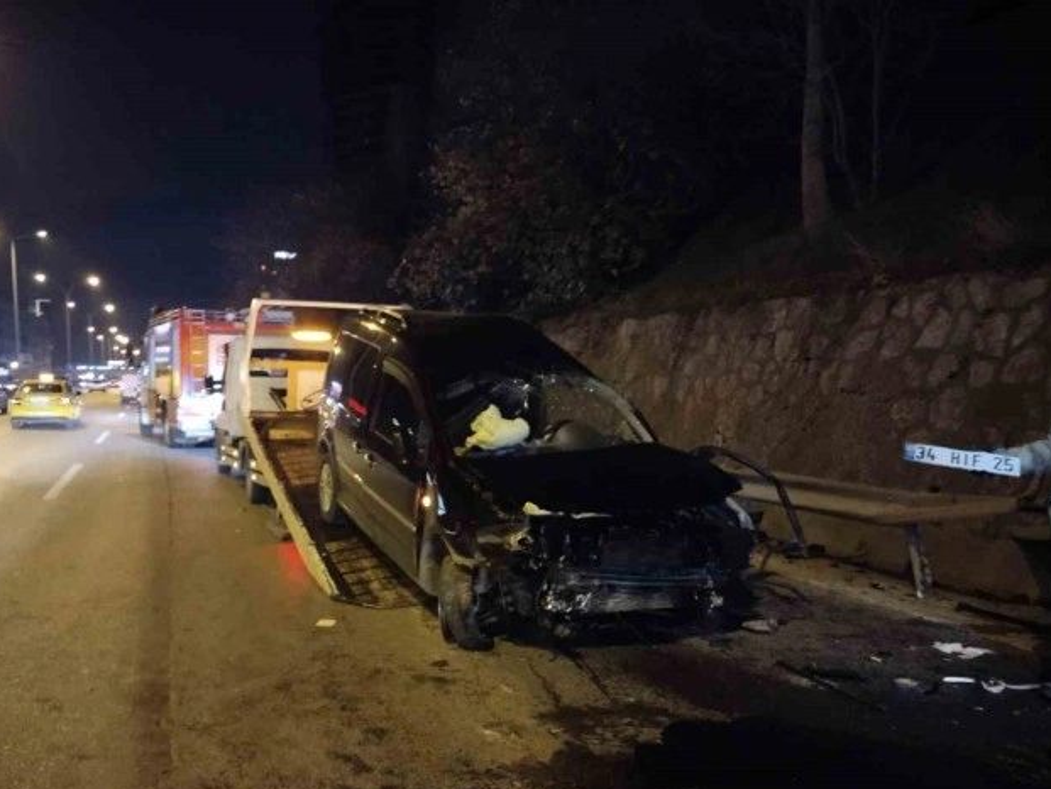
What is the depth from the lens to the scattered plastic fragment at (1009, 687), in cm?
628.5
